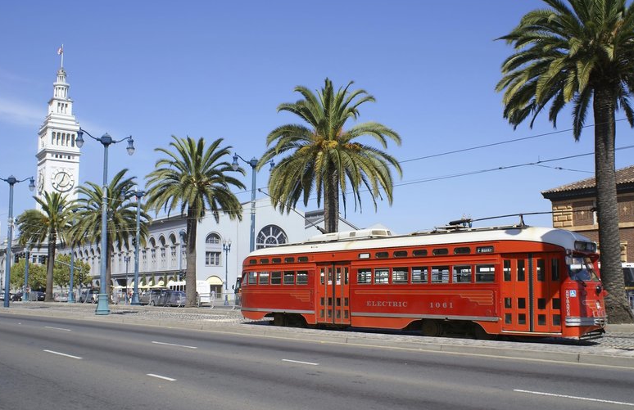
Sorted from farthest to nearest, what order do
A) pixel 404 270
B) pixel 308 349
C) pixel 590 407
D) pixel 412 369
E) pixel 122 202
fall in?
pixel 122 202 → pixel 404 270 → pixel 308 349 → pixel 412 369 → pixel 590 407

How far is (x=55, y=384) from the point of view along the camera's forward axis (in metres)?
11.3

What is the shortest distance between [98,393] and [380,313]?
13380 mm

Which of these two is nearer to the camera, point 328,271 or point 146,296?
point 328,271

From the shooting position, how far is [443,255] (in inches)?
819

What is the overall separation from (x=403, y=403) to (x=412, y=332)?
48.4 feet

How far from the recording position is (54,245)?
224 feet

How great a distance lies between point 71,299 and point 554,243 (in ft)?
222

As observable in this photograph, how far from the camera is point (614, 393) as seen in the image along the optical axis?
10322mm

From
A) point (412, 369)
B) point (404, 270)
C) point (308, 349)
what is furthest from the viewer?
point (404, 270)

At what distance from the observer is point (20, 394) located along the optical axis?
10423 mm

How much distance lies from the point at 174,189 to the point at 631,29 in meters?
31.3

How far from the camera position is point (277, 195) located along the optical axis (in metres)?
33.2

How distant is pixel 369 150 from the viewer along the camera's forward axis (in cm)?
3328

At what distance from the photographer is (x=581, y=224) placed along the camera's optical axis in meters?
47.5

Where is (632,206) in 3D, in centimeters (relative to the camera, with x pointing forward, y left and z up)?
(4402, -2138, -11)

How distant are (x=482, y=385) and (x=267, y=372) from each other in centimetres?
412

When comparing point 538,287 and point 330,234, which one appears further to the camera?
point 330,234

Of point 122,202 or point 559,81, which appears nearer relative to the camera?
point 559,81

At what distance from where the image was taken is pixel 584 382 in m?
11.4

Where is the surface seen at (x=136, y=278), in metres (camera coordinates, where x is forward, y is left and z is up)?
(61.85, 17.21, -7.03)

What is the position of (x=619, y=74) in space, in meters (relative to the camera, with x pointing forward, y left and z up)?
(24.19, -11.27, 4.88)

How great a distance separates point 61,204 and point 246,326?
5080 centimetres
